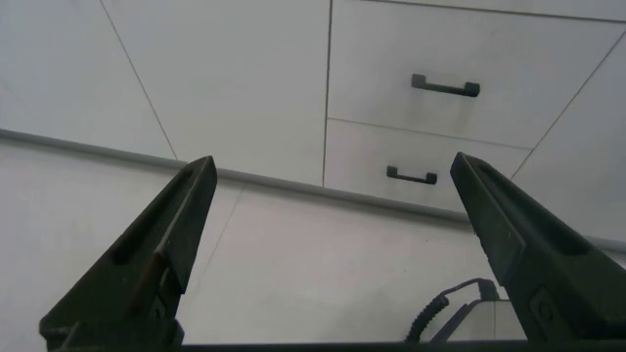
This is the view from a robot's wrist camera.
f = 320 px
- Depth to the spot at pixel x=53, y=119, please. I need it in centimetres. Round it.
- about 83 centimetres
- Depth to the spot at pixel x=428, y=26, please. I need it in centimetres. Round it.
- about 46 centimetres
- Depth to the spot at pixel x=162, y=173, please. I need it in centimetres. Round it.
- about 97 centimetres
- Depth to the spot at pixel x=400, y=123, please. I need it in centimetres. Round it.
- about 60 centimetres
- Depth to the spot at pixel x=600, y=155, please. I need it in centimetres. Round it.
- about 56 centimetres
